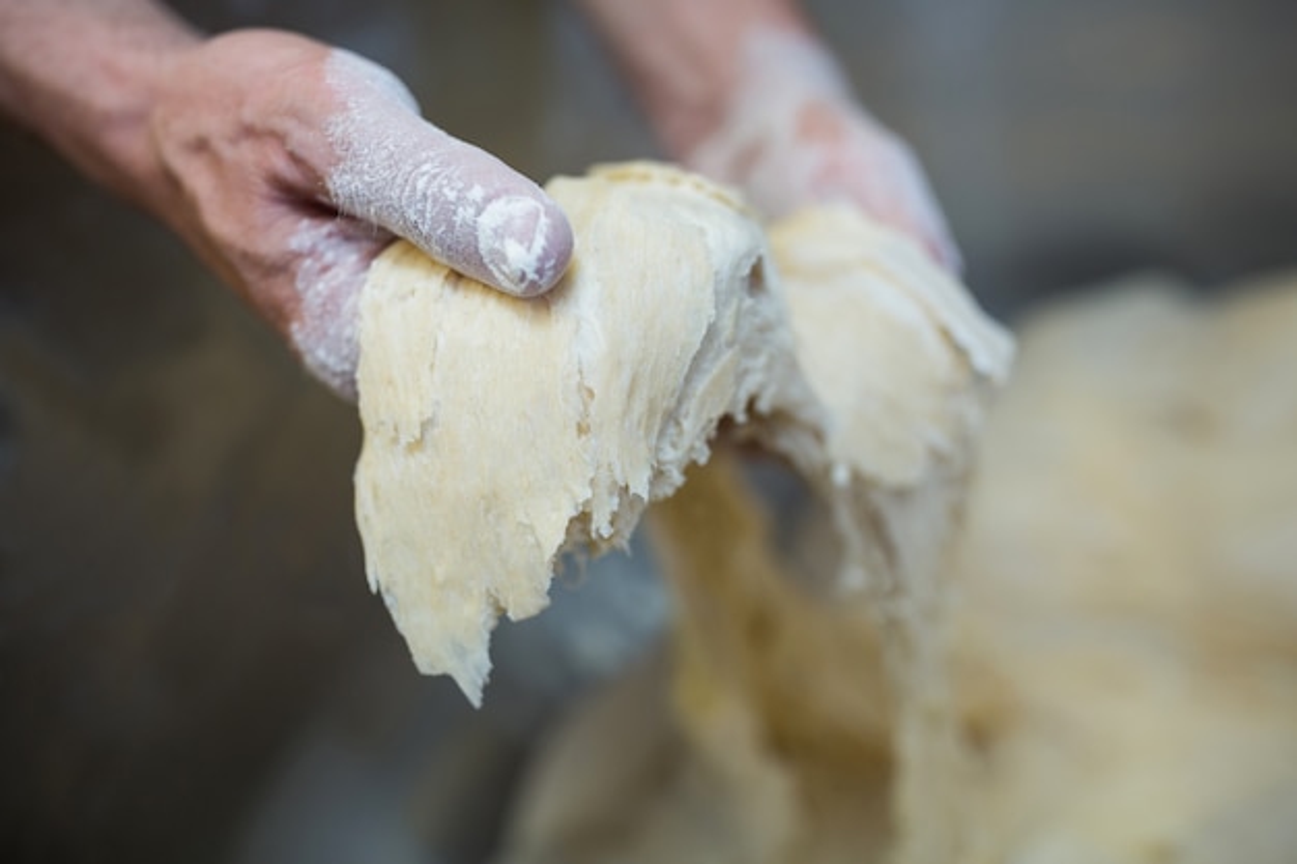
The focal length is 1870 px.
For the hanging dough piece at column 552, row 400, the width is 10.0 cm.
